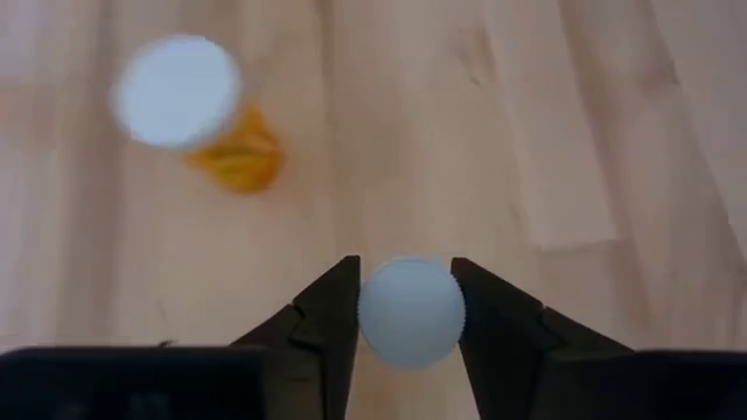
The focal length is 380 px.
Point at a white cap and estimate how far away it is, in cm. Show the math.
Pixel: (177, 88)
Opposite edges: (147, 143), (211, 41)
Size in the image = √((211 − 147)² + (143 − 41)²) = 120 px
Actual size ≈ 4.4 cm
Distance = focal length × actual size / size in the image = 380 × 4.4 / 120 = 13.9 cm
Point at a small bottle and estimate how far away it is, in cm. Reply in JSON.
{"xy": [184, 111], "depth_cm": 13.2}
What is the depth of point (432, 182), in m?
0.19
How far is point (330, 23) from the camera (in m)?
0.22
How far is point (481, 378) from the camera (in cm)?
8.3
